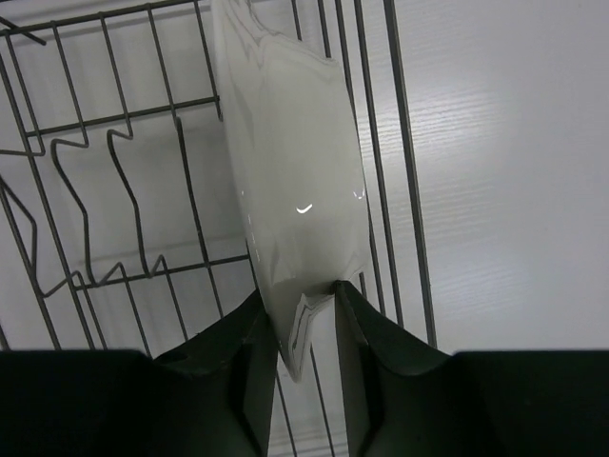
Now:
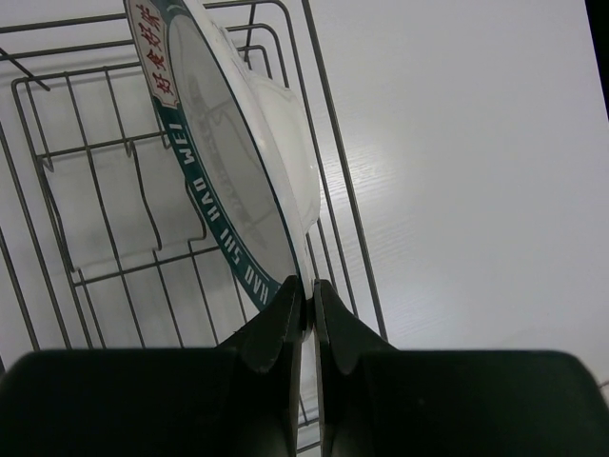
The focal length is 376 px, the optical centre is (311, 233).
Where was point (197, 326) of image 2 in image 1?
hidden
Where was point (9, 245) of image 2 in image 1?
[5, 235]
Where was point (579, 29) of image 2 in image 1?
out of view
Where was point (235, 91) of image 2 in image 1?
moved
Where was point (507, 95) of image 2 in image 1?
out of view
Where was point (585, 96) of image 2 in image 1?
out of view
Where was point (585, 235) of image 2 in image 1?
out of view
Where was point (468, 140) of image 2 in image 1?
out of view
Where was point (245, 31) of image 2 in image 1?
out of view
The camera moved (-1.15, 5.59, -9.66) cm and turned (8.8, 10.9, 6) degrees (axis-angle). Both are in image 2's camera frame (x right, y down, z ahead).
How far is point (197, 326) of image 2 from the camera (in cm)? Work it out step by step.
In image 1: hidden, so can't triangulate
Depth ~ 35.8 cm
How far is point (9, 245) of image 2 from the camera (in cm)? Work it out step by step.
In image 1: (5, 235)
Lens distortion: small
Corrected for the turn = (5, 235) rotated by (-8.8, -10.9, -6) degrees = (-141, 344)
Parallax in x = -141 - 9 = -150 px
Pixels from centre = -141 - 311 = -452 px
Depth = (focal length * move right - pixels from centre * move ahead) / parallax = (376 * (-1.15) - (-452) * (-9.66)) / (-150) = (-432.4 - 4366.32) / (-150) = -4798.72 / (-150) = 32.0 cm
